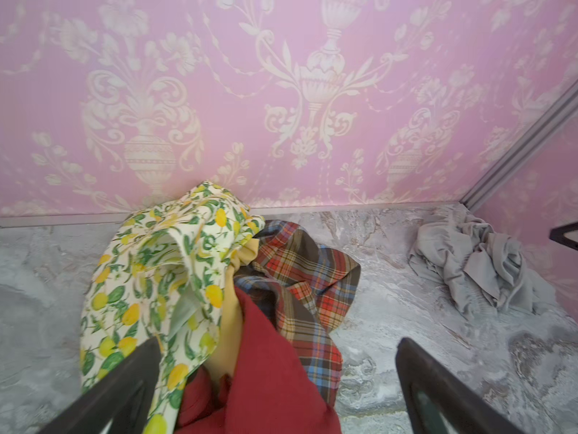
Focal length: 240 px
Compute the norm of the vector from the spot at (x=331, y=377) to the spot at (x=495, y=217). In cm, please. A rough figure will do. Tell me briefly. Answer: Measured in 3D, the distance from the spot at (x=331, y=377) to the spot at (x=495, y=217) is 71cm.
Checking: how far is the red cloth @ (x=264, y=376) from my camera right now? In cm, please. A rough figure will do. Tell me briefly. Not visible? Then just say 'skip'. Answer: The red cloth @ (x=264, y=376) lies at roughly 21cm from the camera.
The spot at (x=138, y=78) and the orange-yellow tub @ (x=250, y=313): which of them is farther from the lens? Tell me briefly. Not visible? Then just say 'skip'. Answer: skip
